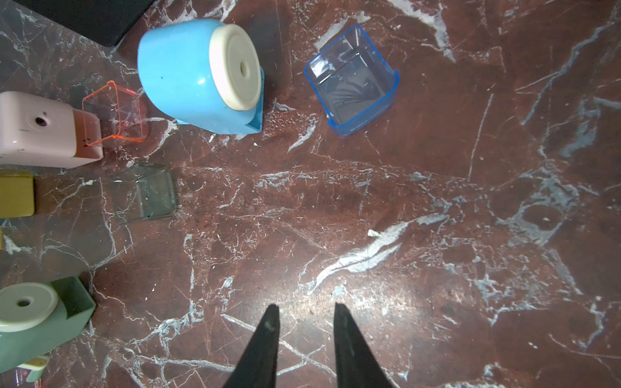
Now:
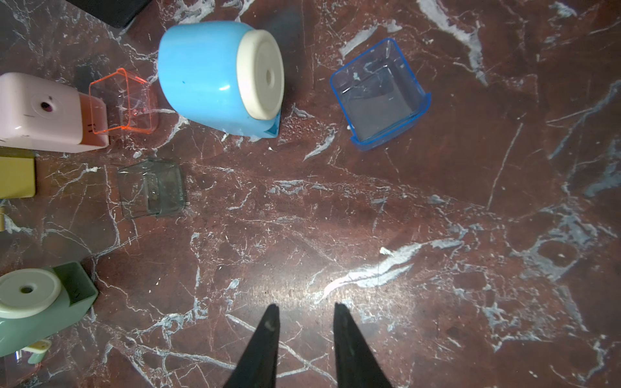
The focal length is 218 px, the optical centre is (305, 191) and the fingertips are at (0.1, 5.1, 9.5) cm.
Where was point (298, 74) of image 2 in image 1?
[277, 71]
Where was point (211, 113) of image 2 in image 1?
[191, 107]
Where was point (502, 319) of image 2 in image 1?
[495, 291]
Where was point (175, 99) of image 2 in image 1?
[157, 97]
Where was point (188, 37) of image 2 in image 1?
[163, 38]
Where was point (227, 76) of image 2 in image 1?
[202, 69]
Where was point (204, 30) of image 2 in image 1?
[177, 29]
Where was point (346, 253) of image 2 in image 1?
[335, 239]
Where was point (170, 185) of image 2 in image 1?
[162, 190]
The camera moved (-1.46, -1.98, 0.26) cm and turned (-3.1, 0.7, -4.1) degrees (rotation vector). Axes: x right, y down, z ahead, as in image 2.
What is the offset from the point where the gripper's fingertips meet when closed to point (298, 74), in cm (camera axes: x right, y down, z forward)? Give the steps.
Same point in image 1: (277, 71)
Lens distortion: small
With the camera's turn undone = (277, 71) rotated by (3.1, -0.7, 4.1) degrees = (283, 53)
Parallax in y = 53 - 74 = -21 px
Pixels from centre = 53 - 191 = -138 px
Depth = (focal length * move down - pixels from centre * move ahead) / parallax = (218 * (-1.98) - (-138) * 0.26) / (-21) = (-431.64 - (-35.88)) / (-21) = -395.76 / (-21) = 18.8 cm
Right of the camera ~ -0.6 cm
Down from the camera ~ -9.4 cm
From the fingertips = (right, down, depth) - fingertips = (-0.6, -9.4, 18.8) - (0.1, 5.1, 9.5) = (-0.7, -14.5, 9.3) cm
If I closed now, would that point be between the fingertips? no
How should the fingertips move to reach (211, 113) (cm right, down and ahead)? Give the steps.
Same point in image 1: (191, 107)
Lens distortion: small
With the camera's turn undone = (191, 107) rotated by (3.1, -0.7, 4.1) degrees = (192, 84)
Parallax in y = 84 - 113 = -29 px
Pixels from centre = 84 - 191 = -107 px
Depth = (focal length * move down - pixels from centre * move ahead) / parallax = (218 * (-1.98) - (-107) * 0.26) / (-29) = (-431.64 - (-27.82)) / (-29) = -403.82 / (-29) = 13.9 cm
Right of the camera ~ -6.0 cm
Down from the camera ~ -4.6 cm
From the fingertips = (right, down, depth) - fingertips = (-6.0, -4.6, 13.9) - (0.1, 5.1, 9.5) = (-6.1, -9.7, 4.4) cm
If I closed now, would that point be between the fingertips? no
